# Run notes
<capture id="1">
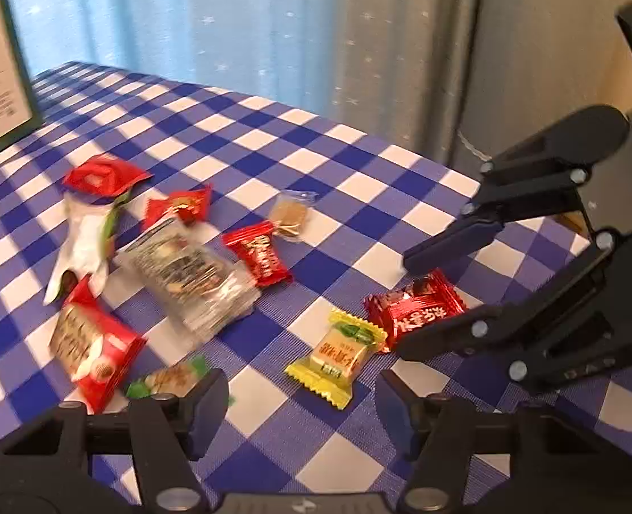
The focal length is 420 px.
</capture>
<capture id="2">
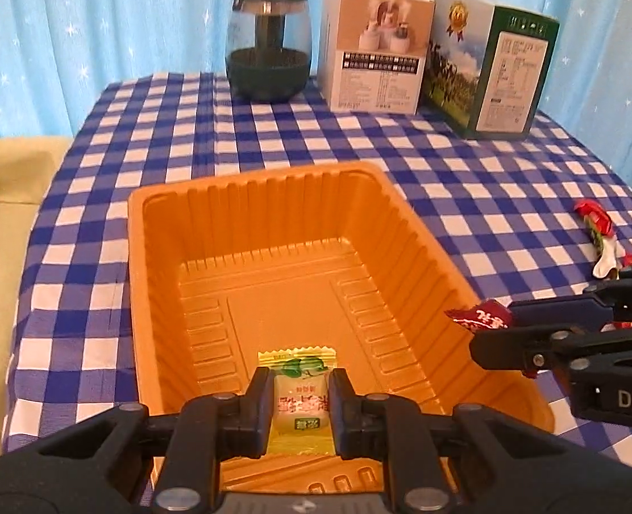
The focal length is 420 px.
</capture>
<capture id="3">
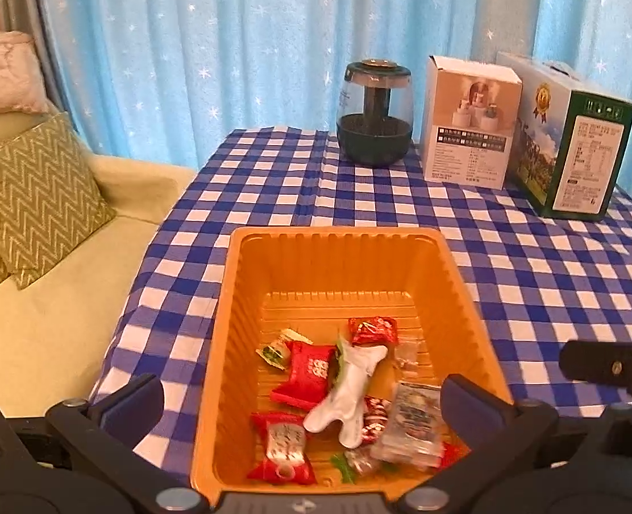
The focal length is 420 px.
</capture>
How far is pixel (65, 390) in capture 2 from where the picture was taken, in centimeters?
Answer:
~25.2 cm
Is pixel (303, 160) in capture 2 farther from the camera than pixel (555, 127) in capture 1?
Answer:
yes
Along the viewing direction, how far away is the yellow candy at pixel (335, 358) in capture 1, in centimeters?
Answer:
~19.2 cm
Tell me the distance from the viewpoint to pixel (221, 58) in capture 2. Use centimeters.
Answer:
~82.7 cm
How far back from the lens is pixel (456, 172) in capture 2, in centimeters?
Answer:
~49.6 cm
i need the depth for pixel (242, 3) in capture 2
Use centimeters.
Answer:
~50.5 cm
